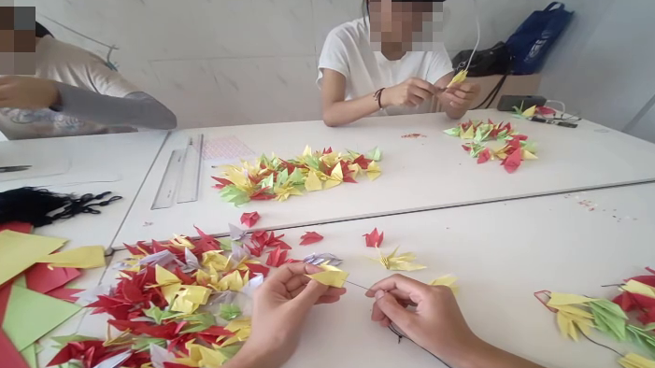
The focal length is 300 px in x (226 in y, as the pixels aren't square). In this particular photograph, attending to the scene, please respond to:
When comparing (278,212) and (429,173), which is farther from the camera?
(429,173)

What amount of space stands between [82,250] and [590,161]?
3.264 ft

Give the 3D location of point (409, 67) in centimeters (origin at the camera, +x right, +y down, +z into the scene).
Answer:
(24.7, -43.5, 99.1)

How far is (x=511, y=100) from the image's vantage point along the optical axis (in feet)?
3.439

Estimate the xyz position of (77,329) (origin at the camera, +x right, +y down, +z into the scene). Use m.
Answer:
(-0.292, 0.223, 0.323)

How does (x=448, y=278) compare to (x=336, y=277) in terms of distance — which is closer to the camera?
(x=336, y=277)

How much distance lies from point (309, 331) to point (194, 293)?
139mm

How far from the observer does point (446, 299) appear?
0.255 metres

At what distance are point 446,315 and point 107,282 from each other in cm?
43.5

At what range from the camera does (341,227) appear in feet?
1.559

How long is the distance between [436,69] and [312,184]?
0.691m

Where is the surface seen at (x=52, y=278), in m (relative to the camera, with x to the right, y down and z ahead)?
(-0.369, 0.171, 0.397)

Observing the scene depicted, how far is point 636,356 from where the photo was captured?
0.774 ft

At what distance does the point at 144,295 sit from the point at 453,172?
612 mm

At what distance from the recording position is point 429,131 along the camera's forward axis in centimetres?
89.1

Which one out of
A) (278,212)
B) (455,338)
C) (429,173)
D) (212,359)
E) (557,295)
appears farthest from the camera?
(429,173)

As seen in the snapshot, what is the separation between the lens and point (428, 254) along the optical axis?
1.339 feet

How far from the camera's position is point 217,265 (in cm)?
39.6

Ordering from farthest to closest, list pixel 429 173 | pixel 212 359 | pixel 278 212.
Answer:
pixel 429 173 → pixel 278 212 → pixel 212 359

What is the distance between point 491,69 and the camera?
1.798 meters

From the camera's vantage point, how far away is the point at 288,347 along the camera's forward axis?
0.247 m

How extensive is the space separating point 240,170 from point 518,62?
1831 mm

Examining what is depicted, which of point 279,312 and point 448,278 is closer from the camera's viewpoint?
point 279,312
